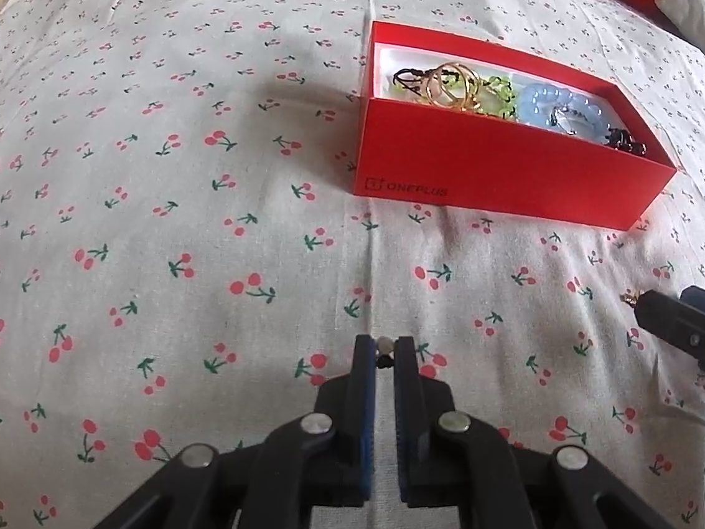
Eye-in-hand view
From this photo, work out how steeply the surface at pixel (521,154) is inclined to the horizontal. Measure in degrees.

86

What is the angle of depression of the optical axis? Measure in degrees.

59

